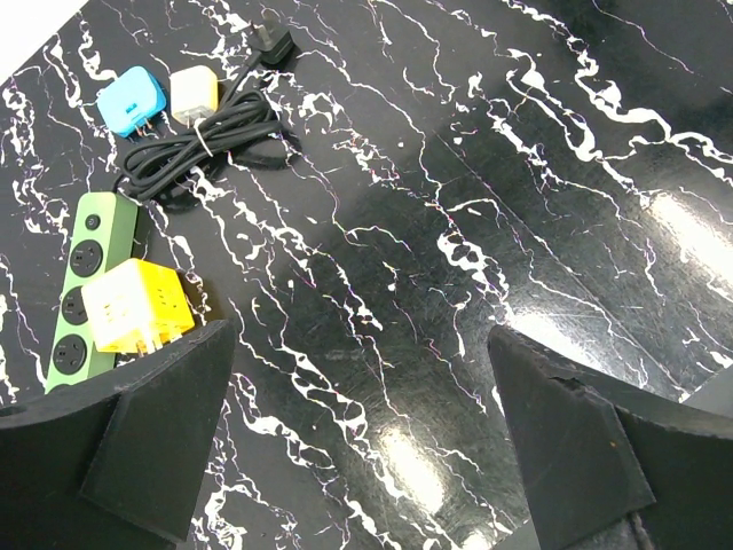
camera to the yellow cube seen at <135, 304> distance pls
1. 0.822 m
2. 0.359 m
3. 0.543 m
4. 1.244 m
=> 2. 0.359 m
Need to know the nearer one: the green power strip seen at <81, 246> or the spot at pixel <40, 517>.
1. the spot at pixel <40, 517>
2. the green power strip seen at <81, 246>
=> 1. the spot at pixel <40, 517>
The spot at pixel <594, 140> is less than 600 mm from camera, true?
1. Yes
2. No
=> 1. Yes
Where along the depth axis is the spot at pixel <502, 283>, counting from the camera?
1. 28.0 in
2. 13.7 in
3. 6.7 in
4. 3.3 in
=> 2. 13.7 in
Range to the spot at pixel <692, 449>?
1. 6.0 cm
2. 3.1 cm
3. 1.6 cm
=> 1. 6.0 cm
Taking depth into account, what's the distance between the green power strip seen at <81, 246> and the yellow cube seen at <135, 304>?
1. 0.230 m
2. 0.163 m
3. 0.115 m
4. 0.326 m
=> 3. 0.115 m
